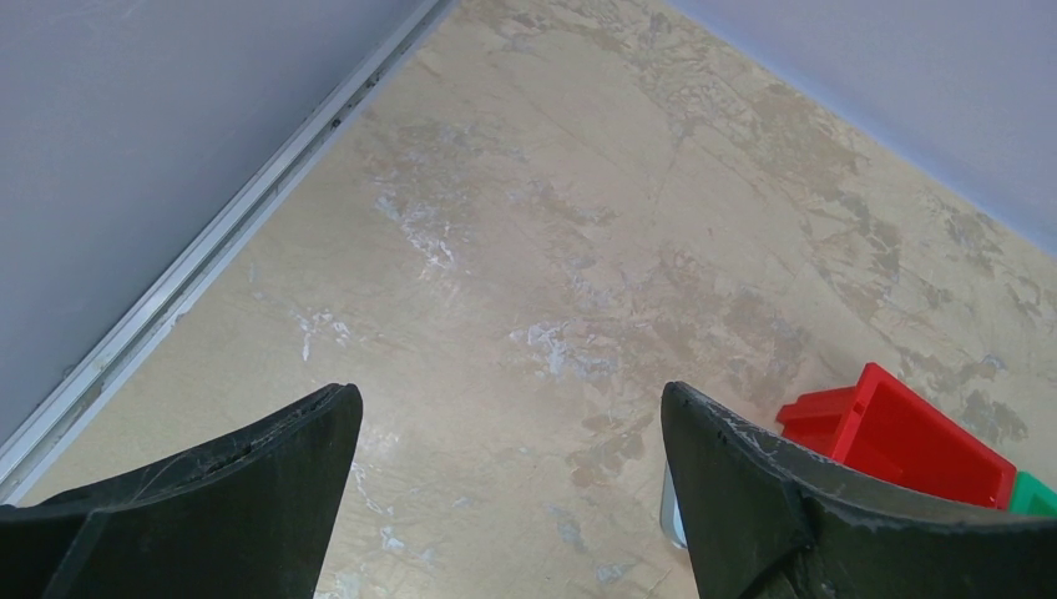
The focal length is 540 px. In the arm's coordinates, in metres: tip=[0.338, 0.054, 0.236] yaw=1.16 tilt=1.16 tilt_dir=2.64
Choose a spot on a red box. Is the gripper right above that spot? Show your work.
Red box: pixel (937, 449)
Going straight down, the gripper lands at: (453, 445)
Error right in the image ~ 0.324 m
Error up in the image ~ -0.004 m
Image right, in the arm's axes = (cos(yaw), sin(yaw)) = (cos(1.16), sin(1.16)) = (0.399, 0.917)
Image up, in the arm's axes = (-sin(yaw), cos(yaw)) = (-0.917, 0.399)
Move = error right * image right + error up * image up = 0.324 * (0.399, 0.917) + (-0.004) * (-0.917, 0.399) = (0.133, 0.296) m
New position = tip + move = (0.338, 0.054) + (0.133, 0.296) = (0.471, 0.350) m
Distance to move = sqrt(0.133**2 + 0.296**2) = 0.325 m
Lined up (within 0.02 m)? 0.325 >= 0.02, so no
